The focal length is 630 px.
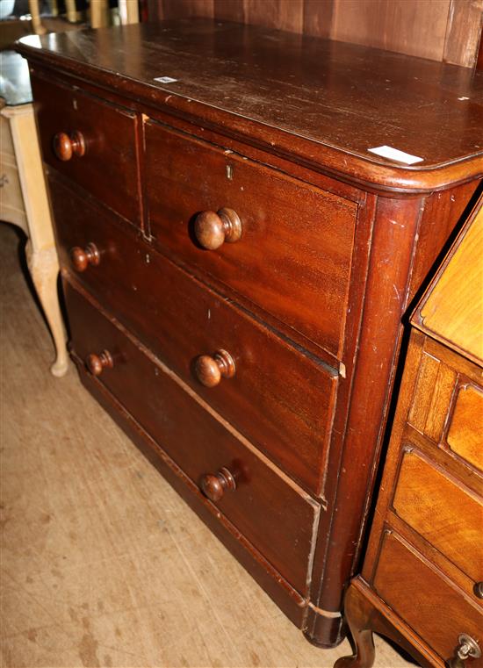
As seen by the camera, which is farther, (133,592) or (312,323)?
(133,592)

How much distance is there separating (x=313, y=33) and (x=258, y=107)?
1.94 ft

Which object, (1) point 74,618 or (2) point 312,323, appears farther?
(1) point 74,618

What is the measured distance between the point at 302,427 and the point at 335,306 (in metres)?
0.23

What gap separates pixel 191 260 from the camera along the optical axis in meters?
1.06

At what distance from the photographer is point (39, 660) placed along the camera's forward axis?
3.96 feet

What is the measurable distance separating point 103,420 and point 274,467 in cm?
85

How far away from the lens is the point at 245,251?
910mm

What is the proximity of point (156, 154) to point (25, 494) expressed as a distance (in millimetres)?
950

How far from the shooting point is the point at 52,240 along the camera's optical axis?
1.77 metres

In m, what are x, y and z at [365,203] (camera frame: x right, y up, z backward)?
(0.14, 0.14, -0.70)

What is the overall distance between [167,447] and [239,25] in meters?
0.97

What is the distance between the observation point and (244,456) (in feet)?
3.71

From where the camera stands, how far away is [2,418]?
179 cm

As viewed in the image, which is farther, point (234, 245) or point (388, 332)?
point (234, 245)

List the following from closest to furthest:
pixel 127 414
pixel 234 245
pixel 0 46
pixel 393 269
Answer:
pixel 393 269
pixel 234 245
pixel 127 414
pixel 0 46

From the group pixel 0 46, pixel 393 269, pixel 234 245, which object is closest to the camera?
pixel 393 269

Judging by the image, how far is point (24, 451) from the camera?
168 centimetres

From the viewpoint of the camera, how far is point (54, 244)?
1773mm

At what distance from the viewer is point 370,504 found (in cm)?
99

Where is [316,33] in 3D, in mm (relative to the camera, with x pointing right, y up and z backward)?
(156, 624, -1319)

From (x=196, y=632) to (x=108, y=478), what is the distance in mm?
479

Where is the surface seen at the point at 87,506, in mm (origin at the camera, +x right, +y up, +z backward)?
(-372, -415, -1531)
